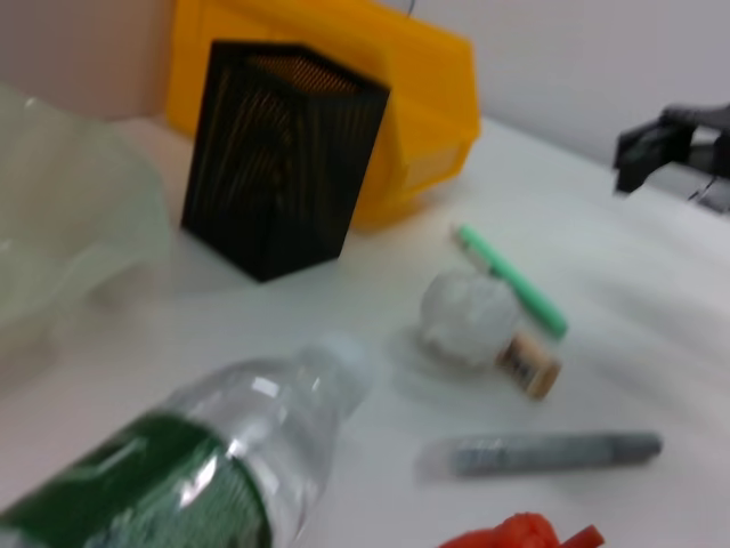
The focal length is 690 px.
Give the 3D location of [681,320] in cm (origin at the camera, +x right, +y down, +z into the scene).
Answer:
(23.7, 3.2, 51.2)

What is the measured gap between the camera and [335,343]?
283 mm

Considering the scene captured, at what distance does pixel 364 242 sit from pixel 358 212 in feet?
0.07

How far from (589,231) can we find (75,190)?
439 mm

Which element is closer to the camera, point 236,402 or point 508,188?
point 236,402

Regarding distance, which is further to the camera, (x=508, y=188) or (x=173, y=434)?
(x=508, y=188)

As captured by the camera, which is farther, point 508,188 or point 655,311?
point 508,188

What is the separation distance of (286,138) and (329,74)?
0.08m

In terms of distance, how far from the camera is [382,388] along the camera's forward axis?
1.106ft

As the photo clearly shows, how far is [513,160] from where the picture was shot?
0.75 metres

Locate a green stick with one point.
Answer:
(512,281)

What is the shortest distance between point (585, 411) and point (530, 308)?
9.2 cm

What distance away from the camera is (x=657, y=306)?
52.1cm

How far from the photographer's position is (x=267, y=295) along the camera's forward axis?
0.38 metres

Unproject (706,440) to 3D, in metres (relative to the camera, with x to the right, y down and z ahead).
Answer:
(0.190, 0.089, 0.382)

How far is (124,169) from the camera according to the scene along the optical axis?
0.35 metres

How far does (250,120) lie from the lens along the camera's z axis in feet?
1.17

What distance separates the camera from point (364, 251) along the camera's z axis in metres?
0.46
